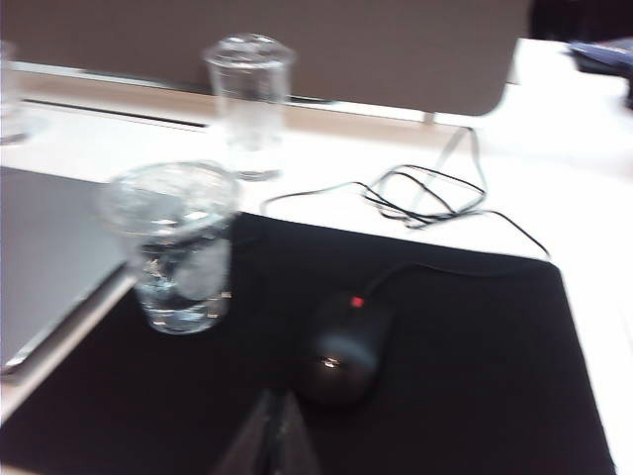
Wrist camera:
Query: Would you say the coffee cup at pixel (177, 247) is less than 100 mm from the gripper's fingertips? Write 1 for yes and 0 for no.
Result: 0
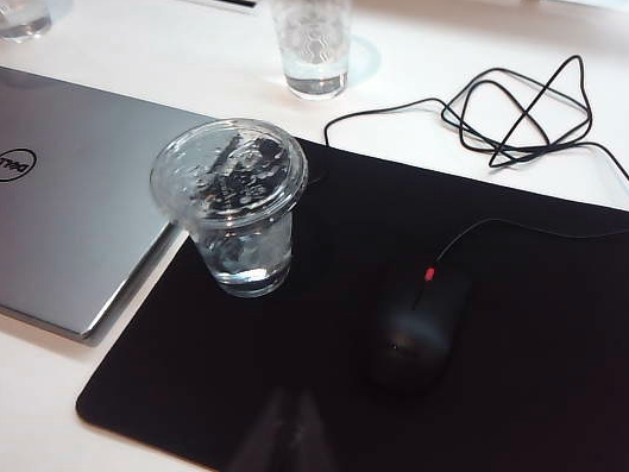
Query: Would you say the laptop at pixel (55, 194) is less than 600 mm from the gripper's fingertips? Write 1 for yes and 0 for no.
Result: 1
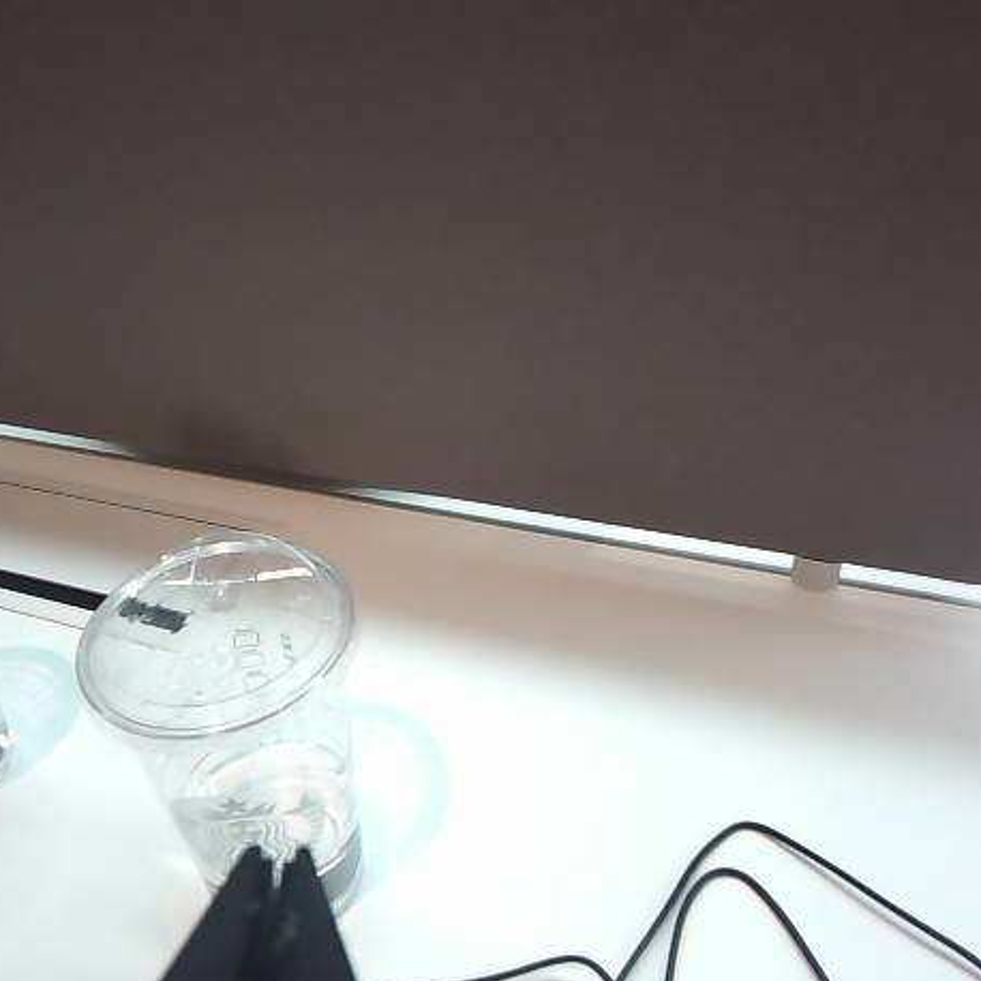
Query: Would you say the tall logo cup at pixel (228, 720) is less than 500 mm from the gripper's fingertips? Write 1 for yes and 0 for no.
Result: 1
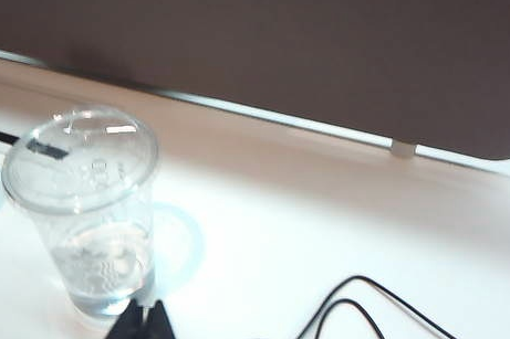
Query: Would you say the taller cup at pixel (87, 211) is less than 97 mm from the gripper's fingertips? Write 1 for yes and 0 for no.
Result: 0
